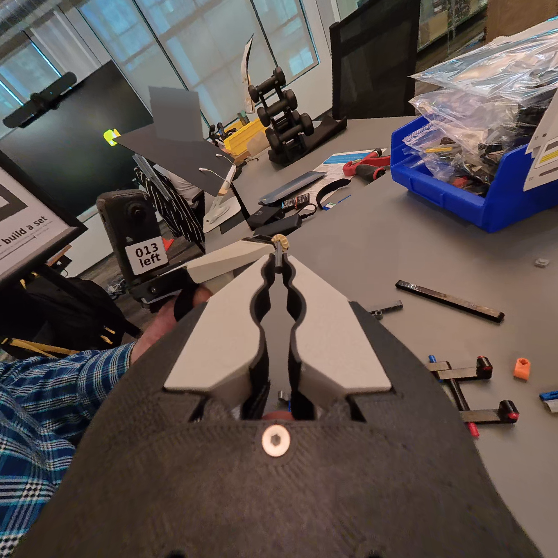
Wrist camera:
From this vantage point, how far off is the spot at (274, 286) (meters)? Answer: about 0.420 meters
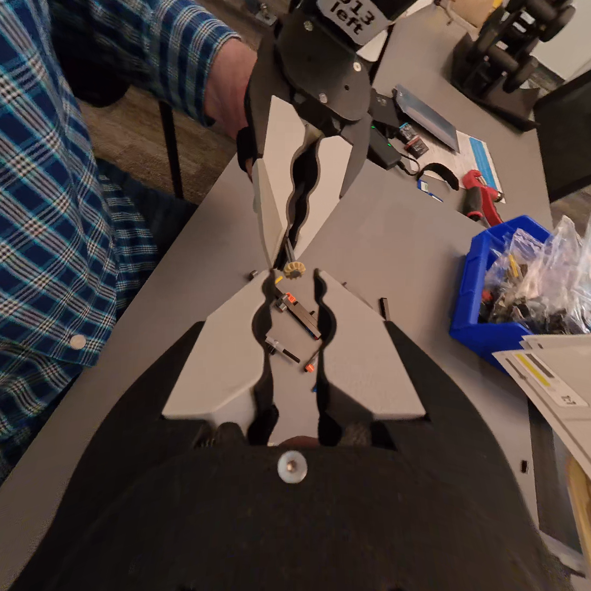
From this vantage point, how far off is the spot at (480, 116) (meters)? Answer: about 0.747 meters
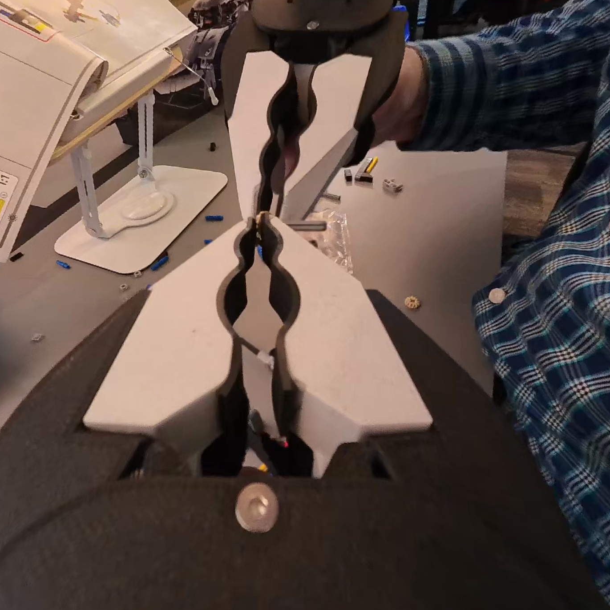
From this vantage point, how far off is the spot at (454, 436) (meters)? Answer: about 0.069 meters
